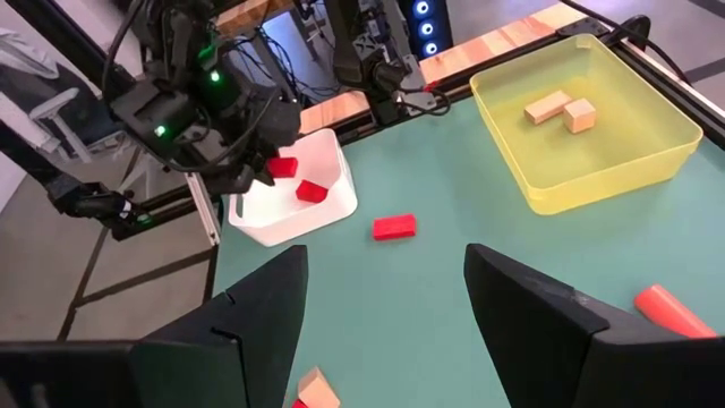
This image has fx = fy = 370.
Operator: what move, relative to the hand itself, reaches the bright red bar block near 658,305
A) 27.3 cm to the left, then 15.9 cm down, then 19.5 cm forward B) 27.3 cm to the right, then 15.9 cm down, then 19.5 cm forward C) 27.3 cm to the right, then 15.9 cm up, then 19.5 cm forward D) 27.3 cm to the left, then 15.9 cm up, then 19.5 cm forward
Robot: B)
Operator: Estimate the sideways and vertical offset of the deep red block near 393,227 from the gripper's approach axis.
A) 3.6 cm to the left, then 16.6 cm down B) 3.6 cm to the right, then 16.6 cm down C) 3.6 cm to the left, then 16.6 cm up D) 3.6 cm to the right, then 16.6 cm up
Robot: B)
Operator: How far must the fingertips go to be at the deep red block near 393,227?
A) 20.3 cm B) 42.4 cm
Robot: B)
